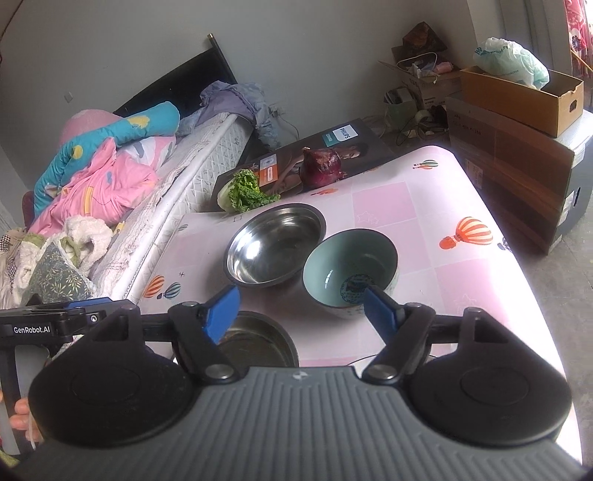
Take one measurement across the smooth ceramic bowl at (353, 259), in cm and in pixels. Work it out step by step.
Actual size ≈ 11.3 cm
Edges: (311, 296), (393, 244)
Size in pixels = √((393 - 311)² + (296 - 244)²) = 97 px
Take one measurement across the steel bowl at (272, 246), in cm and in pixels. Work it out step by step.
Actual size ≈ 16.9 cm
Edges: (229, 278), (320, 213)
Size in pixels = √((320 - 229)² + (278 - 213)²) = 112 px
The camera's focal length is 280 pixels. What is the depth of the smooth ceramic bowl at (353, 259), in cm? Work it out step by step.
Depth = focal length · actual size / size in pixels = 280 · 11.3 / 97 = 32.6 cm
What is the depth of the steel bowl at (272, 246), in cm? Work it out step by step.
Depth = focal length · actual size / size in pixels = 280 · 16.9 / 112 = 42.2 cm
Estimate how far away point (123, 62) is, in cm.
149.6
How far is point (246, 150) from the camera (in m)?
1.575
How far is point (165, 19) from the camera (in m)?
1.332
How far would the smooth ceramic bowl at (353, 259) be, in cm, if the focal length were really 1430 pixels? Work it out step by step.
Depth = focal length · actual size / size in pixels = 1430 · 11.3 / 97 = 166.6 cm
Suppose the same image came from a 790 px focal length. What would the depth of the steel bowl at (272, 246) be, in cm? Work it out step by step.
Depth = focal length · actual size / size in pixels = 790 · 16.9 / 112 = 119.2 cm
